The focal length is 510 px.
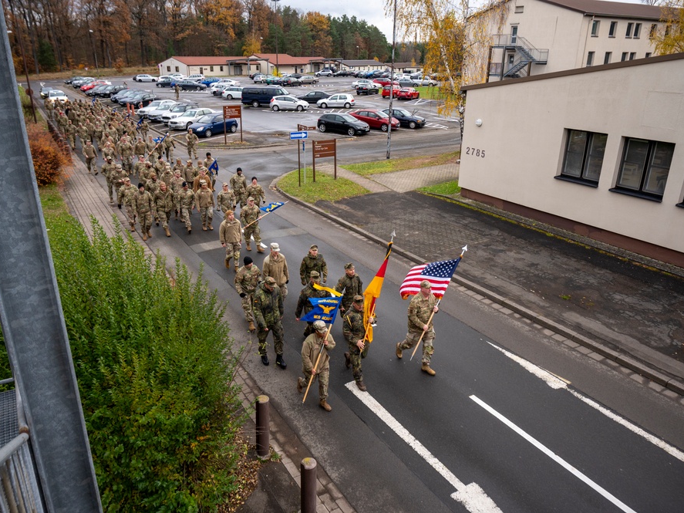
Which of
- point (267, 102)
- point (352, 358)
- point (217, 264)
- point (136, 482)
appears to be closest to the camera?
point (136, 482)

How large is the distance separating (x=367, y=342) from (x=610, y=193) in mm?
9635

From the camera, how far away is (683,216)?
12.9m

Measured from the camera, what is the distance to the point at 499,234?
15898mm

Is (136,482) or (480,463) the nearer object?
(136,482)

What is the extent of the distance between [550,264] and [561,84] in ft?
18.8

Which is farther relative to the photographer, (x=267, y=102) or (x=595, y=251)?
(x=267, y=102)

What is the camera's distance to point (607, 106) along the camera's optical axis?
14229 millimetres

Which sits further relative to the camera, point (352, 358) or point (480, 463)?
point (352, 358)

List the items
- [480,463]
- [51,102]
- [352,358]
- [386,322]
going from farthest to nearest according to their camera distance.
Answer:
[51,102] → [386,322] → [352,358] → [480,463]

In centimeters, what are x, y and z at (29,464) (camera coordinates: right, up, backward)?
(-170, -113, -277)

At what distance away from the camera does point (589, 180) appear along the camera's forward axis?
15268 millimetres

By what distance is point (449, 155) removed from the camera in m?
28.2

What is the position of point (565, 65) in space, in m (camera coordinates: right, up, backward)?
(20.25, 17.26, -46.22)

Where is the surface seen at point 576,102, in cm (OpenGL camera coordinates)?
(688, 453, -1498)

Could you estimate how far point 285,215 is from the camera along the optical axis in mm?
17913

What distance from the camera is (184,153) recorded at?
1084 inches

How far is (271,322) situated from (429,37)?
2091 centimetres

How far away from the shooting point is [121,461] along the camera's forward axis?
4678 millimetres

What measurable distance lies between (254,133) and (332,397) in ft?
93.3

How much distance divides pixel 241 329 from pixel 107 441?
5654 mm

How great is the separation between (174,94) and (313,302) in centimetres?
5782

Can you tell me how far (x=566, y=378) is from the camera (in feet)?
29.3
